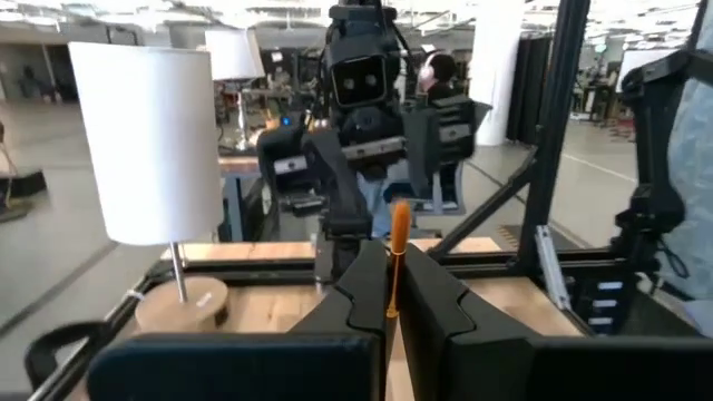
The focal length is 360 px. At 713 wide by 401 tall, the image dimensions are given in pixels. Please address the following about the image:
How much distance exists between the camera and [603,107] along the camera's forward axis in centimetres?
507.1

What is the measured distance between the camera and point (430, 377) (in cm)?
6.8

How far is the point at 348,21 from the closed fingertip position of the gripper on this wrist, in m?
0.284

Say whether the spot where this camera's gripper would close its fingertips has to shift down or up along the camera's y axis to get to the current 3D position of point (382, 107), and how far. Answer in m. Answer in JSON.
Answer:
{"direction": "up", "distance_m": 0.101}

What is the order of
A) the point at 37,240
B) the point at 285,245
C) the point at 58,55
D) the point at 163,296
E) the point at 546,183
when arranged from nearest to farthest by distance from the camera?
the point at 163,296 < the point at 546,183 < the point at 285,245 < the point at 37,240 < the point at 58,55

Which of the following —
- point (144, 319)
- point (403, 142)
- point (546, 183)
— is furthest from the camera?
point (546, 183)

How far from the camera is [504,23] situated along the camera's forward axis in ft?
15.643

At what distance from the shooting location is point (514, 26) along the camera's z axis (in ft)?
15.592

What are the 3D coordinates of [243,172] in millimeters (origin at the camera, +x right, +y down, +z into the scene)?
(-524, -143, 1639)

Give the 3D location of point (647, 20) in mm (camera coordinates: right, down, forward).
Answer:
(3610, -2284, 4461)

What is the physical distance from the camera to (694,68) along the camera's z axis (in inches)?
22.48

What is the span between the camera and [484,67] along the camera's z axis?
5005 millimetres

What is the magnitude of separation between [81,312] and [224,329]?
1.957 meters

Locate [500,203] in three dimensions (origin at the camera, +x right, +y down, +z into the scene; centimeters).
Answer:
(25.9, 0.0, 65.6)

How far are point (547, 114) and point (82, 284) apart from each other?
105.43 inches

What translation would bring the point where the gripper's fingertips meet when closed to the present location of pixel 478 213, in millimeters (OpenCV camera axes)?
(211, -1, 558)

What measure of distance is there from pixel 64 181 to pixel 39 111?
1513 millimetres

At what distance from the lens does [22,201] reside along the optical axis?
352.2cm

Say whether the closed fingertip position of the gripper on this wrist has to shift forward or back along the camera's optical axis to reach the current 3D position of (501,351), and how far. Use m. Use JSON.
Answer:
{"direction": "back", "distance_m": 0.067}

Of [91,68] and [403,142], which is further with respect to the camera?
[91,68]

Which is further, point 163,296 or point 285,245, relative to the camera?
point 285,245

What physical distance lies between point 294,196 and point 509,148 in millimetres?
5609

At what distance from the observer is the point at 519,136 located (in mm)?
5461

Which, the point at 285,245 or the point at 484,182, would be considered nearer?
the point at 285,245

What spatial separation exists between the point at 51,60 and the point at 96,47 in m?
6.048

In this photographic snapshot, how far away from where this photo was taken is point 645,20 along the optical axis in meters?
4.467

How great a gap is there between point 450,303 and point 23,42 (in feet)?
21.688
